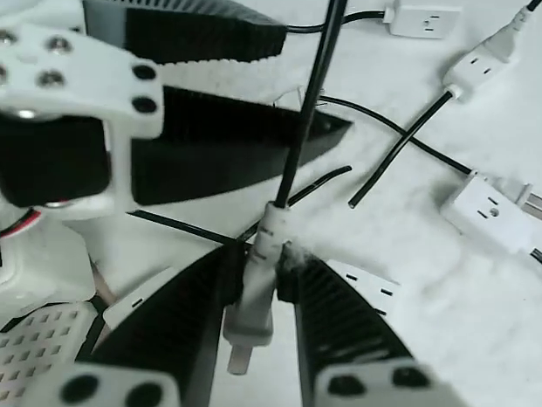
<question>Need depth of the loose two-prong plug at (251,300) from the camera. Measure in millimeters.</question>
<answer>Its depth is about 123 mm.</answer>
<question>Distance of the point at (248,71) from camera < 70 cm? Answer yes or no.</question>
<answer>yes</answer>
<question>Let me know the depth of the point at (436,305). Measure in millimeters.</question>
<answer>238 mm, roughly.</answer>
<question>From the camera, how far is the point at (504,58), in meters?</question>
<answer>0.277 m or so.</answer>
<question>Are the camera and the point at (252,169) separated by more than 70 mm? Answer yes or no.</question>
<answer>yes</answer>
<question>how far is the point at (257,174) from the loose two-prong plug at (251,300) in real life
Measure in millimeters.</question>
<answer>I'd say 41 mm.</answer>
